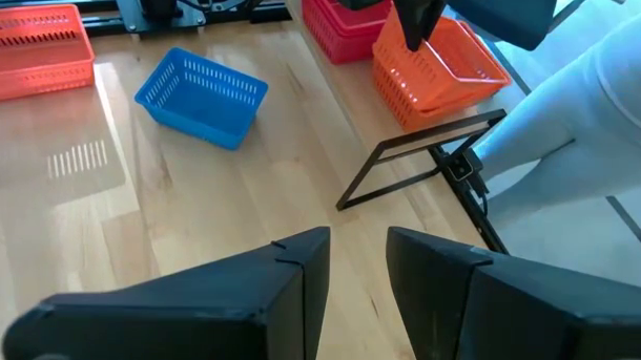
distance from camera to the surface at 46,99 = 503 millimeters.
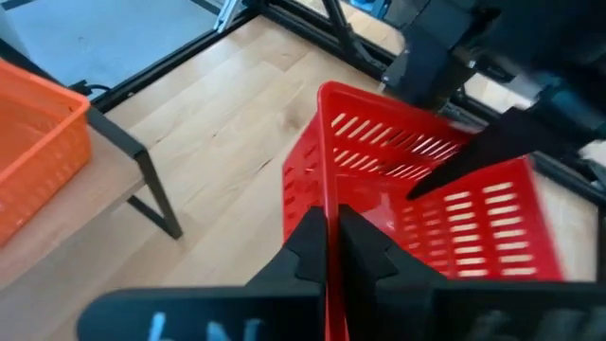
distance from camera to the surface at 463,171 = 161 millimeters.
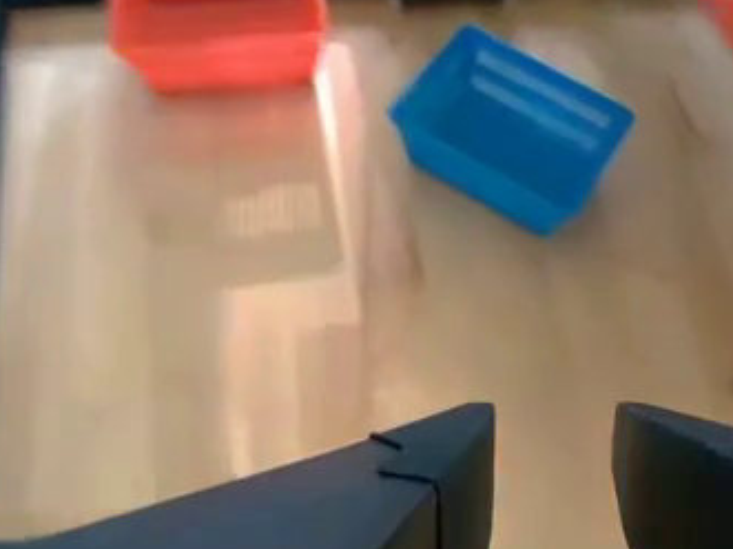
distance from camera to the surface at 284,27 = 639 millimeters.
